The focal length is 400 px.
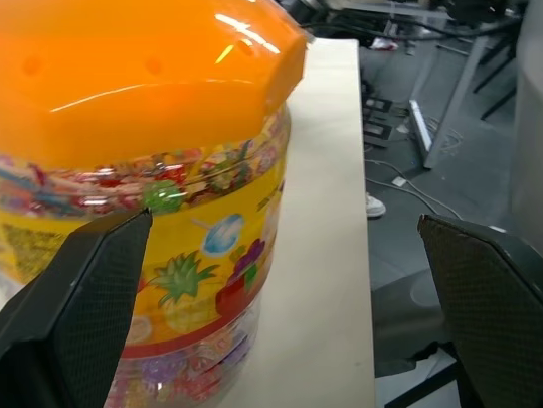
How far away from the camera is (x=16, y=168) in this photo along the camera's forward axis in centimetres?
10.1

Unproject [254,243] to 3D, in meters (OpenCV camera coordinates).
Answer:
(-0.007, 0.015, 0.154)

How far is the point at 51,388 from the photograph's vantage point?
5.7 centimetres

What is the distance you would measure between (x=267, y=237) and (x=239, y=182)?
0.046 meters

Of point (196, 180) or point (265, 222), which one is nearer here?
point (196, 180)

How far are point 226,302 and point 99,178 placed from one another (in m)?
0.078

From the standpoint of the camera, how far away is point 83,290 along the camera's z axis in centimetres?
6.3

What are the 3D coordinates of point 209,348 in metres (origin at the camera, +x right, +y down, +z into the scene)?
(-0.028, 0.065, 0.178)

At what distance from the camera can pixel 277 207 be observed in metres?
0.166

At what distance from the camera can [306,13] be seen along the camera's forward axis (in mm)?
422

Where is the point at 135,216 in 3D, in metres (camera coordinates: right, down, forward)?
(-0.032, 0.003, 0.092)

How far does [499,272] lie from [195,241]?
0.086 metres

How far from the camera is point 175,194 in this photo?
0.376 ft

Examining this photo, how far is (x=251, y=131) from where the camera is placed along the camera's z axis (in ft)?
0.381

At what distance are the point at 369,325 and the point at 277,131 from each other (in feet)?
0.654

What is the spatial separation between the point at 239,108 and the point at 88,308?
2.55 inches

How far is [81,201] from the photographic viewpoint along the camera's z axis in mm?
106

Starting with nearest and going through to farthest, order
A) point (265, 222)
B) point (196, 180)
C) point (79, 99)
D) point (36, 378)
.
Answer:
point (36, 378) < point (79, 99) < point (196, 180) < point (265, 222)

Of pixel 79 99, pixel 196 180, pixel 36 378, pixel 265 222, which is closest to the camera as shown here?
pixel 36 378

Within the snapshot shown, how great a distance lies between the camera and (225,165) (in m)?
0.120

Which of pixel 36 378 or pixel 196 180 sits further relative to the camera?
pixel 196 180
